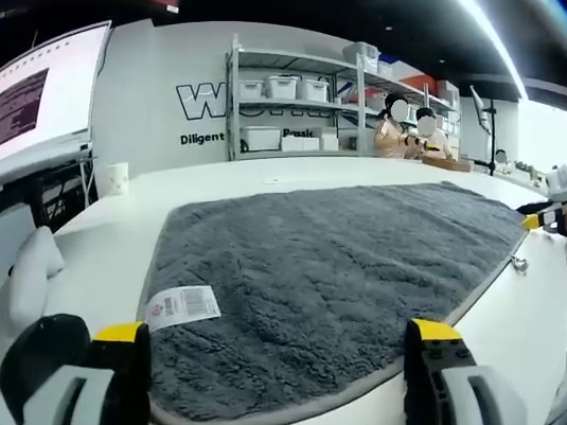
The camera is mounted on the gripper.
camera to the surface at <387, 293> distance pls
Its depth is about 5.5 inches.

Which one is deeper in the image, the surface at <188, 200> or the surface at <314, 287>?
The surface at <188, 200> is further.

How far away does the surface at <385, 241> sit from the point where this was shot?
Its depth is about 8.5 inches.

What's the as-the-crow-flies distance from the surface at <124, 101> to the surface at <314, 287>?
My estimate is 114.5 inches.

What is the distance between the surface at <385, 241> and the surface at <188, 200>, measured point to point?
Just about 13.0 inches.

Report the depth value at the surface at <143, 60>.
Depth: 71.7 inches.

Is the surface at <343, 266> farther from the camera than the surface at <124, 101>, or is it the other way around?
My answer is the surface at <124, 101>.

